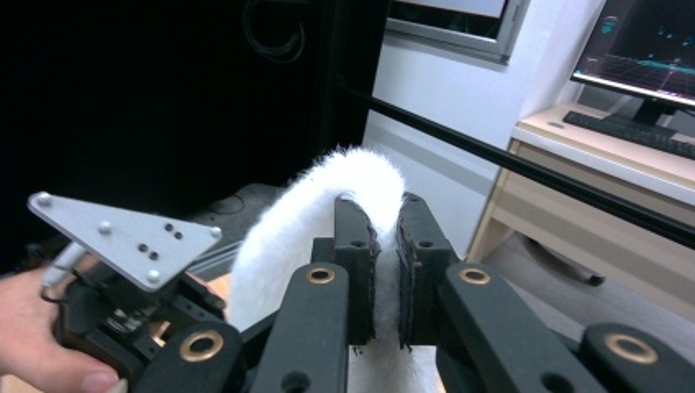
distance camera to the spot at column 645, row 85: 1.2 meters
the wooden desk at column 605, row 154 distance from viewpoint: 1.1 meters
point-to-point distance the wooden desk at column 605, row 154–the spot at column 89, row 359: 1.3 meters
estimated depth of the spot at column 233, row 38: 1.3 meters
